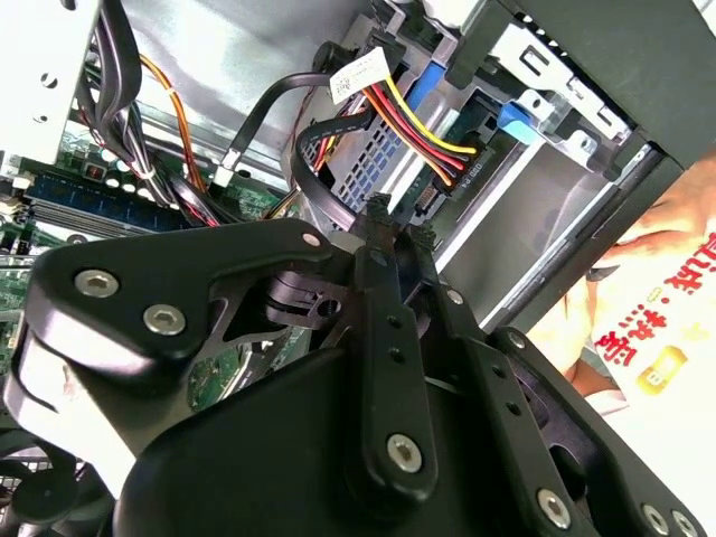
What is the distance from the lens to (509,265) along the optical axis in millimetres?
251

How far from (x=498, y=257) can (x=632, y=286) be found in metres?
0.477

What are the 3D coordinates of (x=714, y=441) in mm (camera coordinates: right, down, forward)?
(421, 206, 516)

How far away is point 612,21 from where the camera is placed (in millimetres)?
139

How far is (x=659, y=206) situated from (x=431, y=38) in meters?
0.317

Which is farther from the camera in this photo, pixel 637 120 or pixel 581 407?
pixel 637 120

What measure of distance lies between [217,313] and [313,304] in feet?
0.085

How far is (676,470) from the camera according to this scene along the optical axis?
0.540 meters

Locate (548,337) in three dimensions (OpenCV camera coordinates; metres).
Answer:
(0.219, 0.080, 0.501)

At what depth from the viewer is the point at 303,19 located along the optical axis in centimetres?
26.6

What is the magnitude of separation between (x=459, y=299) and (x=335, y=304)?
0.036 meters

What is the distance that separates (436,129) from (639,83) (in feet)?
0.239

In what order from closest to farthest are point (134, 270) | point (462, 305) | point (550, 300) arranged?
point (134, 270) < point (462, 305) < point (550, 300)

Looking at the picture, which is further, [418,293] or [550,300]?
[550,300]

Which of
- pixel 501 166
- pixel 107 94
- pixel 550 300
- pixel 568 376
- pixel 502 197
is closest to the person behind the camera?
pixel 107 94

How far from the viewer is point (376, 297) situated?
9.8cm

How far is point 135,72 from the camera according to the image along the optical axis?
152mm

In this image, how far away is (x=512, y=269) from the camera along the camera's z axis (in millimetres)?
249

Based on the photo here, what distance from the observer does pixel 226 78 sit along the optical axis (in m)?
0.275

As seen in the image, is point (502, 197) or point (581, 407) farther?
point (502, 197)

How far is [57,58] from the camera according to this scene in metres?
0.110

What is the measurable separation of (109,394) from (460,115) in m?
0.159

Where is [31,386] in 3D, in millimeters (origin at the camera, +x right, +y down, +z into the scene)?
(-53, 20, 72)
